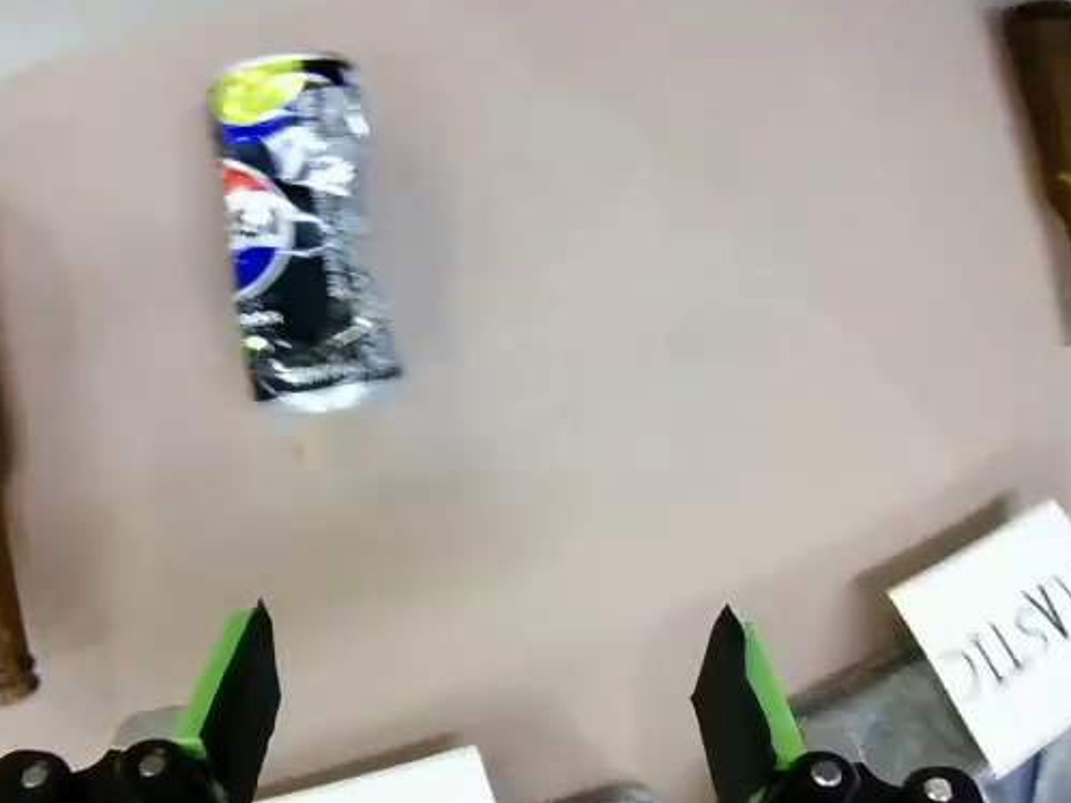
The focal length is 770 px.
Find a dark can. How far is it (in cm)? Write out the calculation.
Position in the image: (299, 235)
Endpoints: (227, 242), (368, 223)
Size in pixels = sqrt((368 - 227)^2 + (242 - 223)^2) = 142 px
True size ≈ 4.7 cm
Depth = focal length * true size / size in pixels = 770 * 4.7 / 142 = 25.5 cm
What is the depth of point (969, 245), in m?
0.34
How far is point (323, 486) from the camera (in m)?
0.29
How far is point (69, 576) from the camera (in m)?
0.27
